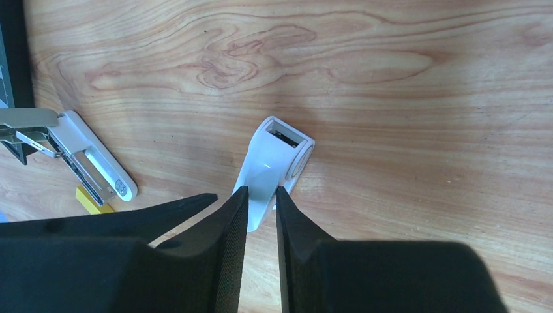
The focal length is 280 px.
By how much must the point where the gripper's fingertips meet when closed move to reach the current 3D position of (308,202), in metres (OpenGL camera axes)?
(0.028, -0.010, -0.028)

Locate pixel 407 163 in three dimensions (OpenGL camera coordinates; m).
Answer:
(0.065, -0.004, -0.136)

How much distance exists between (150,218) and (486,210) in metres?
0.169

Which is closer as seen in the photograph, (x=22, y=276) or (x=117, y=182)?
(x=22, y=276)

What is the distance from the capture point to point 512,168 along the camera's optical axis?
116mm

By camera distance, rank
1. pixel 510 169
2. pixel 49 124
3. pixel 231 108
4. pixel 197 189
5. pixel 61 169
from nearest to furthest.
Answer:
pixel 510 169, pixel 231 108, pixel 197 189, pixel 49 124, pixel 61 169

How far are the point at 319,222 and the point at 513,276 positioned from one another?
9.9cm

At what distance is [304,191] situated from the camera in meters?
0.175

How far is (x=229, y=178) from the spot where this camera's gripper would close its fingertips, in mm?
61

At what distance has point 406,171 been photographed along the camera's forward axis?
0.138 metres

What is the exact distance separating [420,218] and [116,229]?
0.159 metres

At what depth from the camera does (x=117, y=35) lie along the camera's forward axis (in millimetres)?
197

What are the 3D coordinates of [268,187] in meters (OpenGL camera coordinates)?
(-0.003, -0.017, -0.143)

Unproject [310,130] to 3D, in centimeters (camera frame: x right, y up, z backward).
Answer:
(2.0, 1.4, -15.4)

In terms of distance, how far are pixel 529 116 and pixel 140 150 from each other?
25.6 centimetres

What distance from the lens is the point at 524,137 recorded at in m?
0.109

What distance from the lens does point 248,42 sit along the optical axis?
5.91 inches

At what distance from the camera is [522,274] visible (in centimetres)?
13.2

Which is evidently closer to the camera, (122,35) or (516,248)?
(516,248)

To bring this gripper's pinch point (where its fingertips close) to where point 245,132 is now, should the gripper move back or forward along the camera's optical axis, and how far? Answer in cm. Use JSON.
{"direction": "forward", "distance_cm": 2.9}

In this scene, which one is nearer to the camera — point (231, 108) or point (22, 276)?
point (22, 276)

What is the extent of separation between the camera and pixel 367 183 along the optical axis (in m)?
0.151

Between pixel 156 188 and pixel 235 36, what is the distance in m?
0.168

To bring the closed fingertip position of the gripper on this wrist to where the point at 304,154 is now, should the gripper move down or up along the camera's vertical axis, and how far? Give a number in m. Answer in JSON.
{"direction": "up", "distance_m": 0.020}

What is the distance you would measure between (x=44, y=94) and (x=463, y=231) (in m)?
0.377

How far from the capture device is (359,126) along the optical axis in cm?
14.0

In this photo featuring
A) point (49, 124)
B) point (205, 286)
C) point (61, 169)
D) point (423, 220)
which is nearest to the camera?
point (205, 286)
